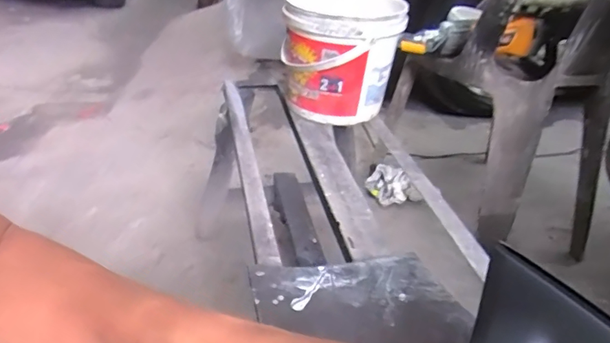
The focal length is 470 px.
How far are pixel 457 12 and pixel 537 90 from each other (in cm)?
28.5

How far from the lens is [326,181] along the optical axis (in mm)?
652

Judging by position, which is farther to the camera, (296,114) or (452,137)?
(452,137)

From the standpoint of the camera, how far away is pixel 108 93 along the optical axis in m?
2.064

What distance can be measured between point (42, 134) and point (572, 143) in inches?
72.85

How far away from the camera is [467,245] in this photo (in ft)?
1.822

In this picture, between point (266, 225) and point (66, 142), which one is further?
point (66, 142)

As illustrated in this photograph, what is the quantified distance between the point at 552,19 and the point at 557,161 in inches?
25.20

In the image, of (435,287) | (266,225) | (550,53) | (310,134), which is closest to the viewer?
(435,287)

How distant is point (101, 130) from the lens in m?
1.693

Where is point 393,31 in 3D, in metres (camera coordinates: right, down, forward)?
(0.132, -0.211, 0.713)

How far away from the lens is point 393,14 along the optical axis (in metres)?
0.711

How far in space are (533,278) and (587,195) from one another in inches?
34.01

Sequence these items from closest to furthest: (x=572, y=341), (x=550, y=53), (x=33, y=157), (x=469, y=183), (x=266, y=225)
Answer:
1. (x=572, y=341)
2. (x=266, y=225)
3. (x=550, y=53)
4. (x=469, y=183)
5. (x=33, y=157)

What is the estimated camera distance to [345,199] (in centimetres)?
62.0

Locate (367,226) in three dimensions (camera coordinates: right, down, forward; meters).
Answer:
(0.076, 0.067, 0.575)

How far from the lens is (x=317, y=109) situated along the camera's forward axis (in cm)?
79.9

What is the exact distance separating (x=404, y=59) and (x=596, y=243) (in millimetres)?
641

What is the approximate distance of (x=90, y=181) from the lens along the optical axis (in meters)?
1.347

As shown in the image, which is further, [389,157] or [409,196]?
[389,157]

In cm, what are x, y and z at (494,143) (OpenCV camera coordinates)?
(37.2, -5.5, 94.6)

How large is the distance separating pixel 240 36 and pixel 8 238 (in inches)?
65.45

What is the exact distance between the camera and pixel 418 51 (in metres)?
1.019
